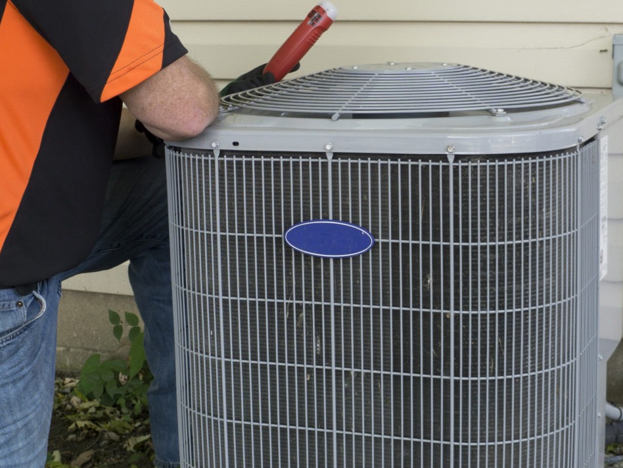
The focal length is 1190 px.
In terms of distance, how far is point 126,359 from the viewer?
3607mm

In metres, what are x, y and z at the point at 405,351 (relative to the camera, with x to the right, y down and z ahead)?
(0.17, 0.22, 2.23)

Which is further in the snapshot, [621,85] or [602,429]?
[621,85]

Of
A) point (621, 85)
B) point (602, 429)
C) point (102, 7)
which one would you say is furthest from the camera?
point (621, 85)

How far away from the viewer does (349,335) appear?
2257mm

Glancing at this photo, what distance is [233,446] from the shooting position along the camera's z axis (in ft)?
7.88

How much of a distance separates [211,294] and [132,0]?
594 millimetres

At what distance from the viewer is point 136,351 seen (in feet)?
11.3

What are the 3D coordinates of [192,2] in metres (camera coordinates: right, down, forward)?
(-0.35, -0.68, 3.49)

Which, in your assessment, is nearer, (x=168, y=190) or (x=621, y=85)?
(x=168, y=190)

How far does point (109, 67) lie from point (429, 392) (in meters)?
0.84

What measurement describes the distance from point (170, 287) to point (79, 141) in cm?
58

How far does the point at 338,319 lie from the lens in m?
2.25

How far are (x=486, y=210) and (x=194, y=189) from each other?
1.86ft

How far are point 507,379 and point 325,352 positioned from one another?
343mm

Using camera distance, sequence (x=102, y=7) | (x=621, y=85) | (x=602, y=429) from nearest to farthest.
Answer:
(x=102, y=7), (x=602, y=429), (x=621, y=85)

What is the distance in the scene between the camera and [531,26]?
3.21m

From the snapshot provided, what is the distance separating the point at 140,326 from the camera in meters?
3.62

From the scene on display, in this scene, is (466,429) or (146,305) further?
(146,305)

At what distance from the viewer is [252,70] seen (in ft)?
9.93

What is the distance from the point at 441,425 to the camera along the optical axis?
224 cm

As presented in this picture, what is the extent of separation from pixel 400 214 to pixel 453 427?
0.41 meters

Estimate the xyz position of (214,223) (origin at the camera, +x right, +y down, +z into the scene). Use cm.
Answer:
(-19, -2, 229)
